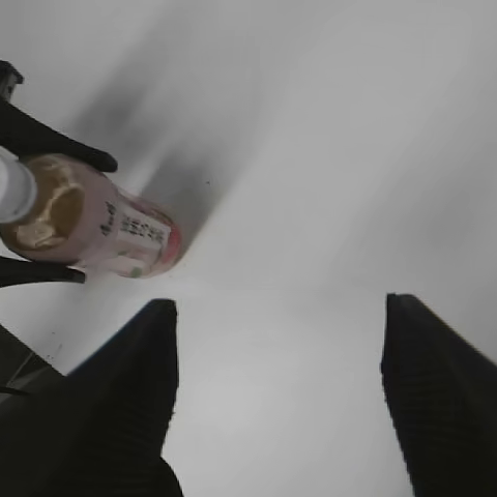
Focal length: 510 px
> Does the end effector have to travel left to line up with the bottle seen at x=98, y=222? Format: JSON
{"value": true}
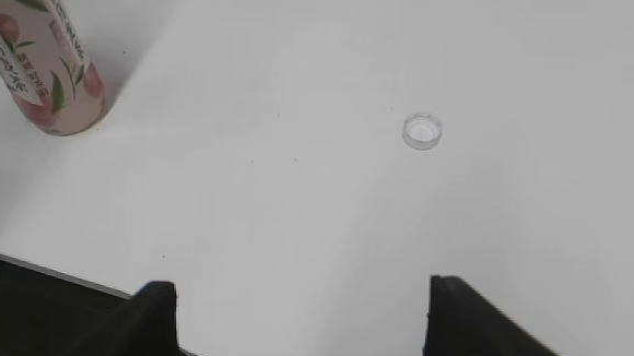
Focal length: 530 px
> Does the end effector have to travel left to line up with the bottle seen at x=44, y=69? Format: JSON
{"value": true}
